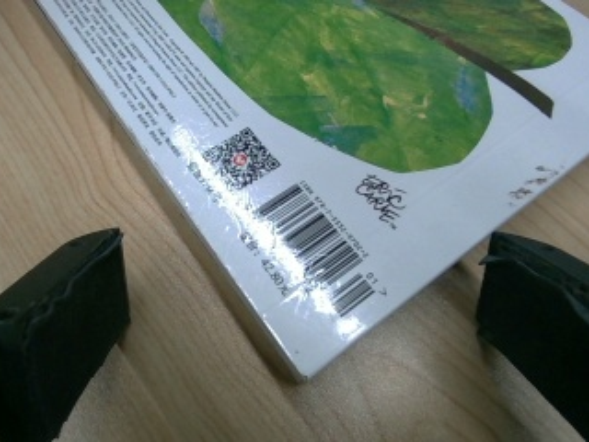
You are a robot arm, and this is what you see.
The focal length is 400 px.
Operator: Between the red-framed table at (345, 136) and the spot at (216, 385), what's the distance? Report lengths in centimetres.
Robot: Can't see any red-framed table.
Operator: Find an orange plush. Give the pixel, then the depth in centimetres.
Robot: No orange plush visible.
Operator: Where in the image do you see a QR code, and how far from the camera (in centimetres)?
Robot: (243, 159), 9.1 centimetres
